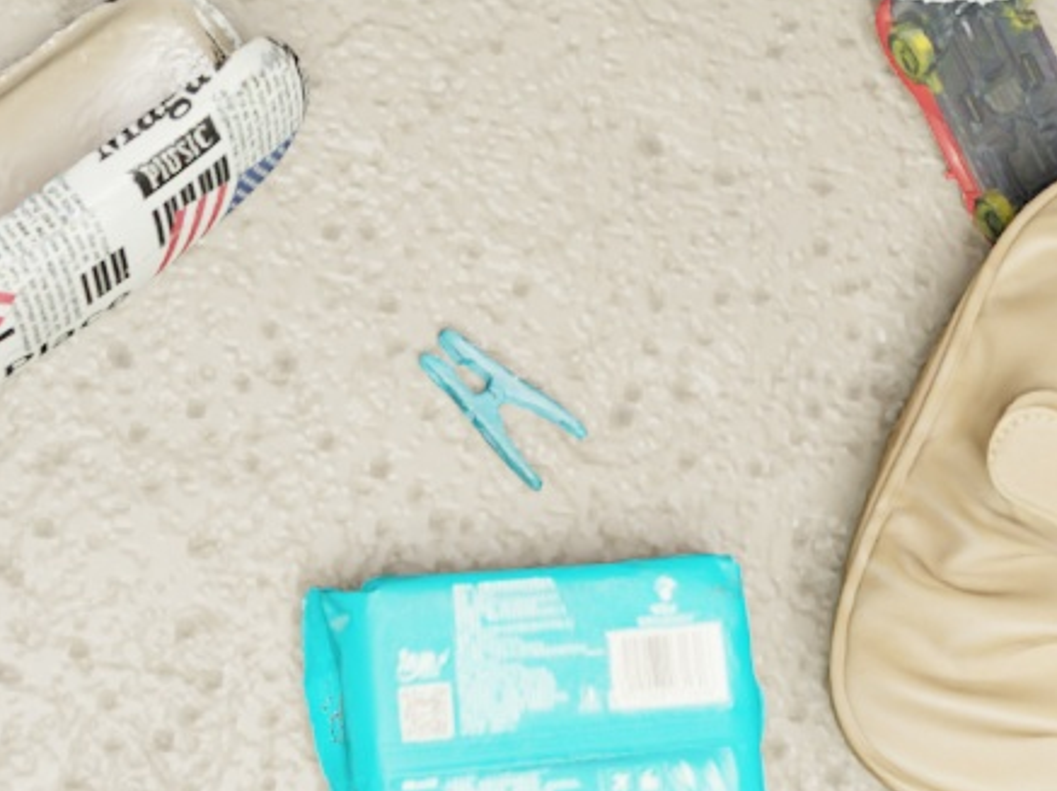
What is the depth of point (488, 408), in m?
0.67
